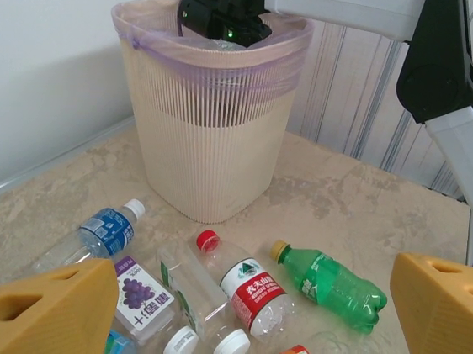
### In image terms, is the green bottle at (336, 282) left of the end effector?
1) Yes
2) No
2) No

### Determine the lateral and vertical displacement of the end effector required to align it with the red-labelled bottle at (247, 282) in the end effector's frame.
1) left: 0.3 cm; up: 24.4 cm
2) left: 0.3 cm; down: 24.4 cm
2) left: 0.3 cm; down: 24.4 cm

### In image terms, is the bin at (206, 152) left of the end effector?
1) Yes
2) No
1) Yes

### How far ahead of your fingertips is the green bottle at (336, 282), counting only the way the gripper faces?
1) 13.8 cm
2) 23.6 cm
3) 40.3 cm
2) 23.6 cm

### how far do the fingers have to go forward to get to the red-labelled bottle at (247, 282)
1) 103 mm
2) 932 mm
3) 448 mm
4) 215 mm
4) 215 mm

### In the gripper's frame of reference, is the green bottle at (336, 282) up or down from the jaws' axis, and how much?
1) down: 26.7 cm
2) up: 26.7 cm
1) down: 26.7 cm

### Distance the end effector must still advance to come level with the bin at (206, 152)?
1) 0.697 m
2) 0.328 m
2) 0.328 m

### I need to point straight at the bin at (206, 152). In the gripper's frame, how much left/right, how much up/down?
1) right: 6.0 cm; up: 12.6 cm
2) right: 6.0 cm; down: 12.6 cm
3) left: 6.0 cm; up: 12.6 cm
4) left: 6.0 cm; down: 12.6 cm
4) left: 6.0 cm; down: 12.6 cm

